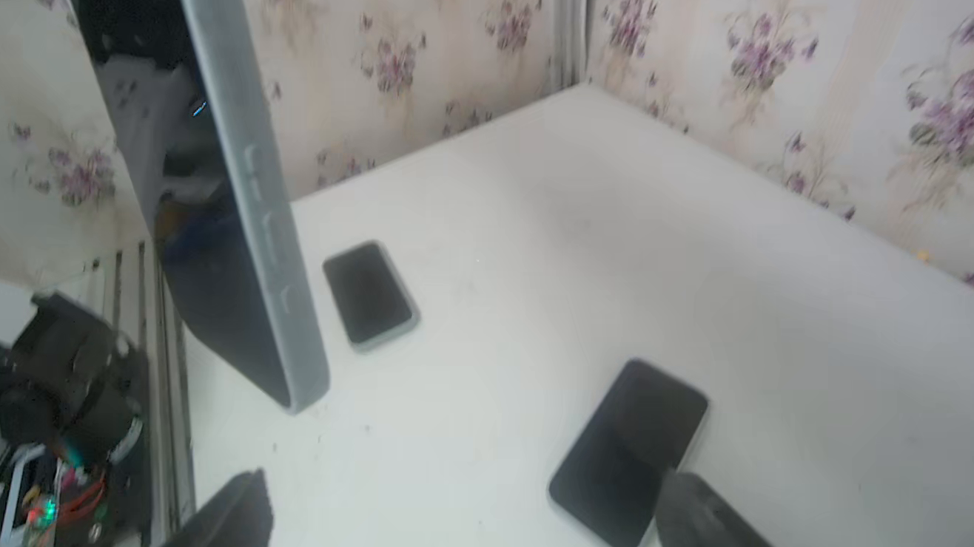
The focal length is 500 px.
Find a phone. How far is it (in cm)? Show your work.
Pixel: (634, 441)
Opposite edges: (587, 528), (672, 377)
Apparent size = sqrt((672 - 587)**2 + (528 - 377)**2) = 173 px
Real size ~ 14.1 cm
Distance = focal length * real size / apparent size = 500 * 14.1 / 173 = 40.8 cm
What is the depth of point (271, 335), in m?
0.11
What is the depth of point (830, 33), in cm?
55.7
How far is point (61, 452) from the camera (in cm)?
42.3
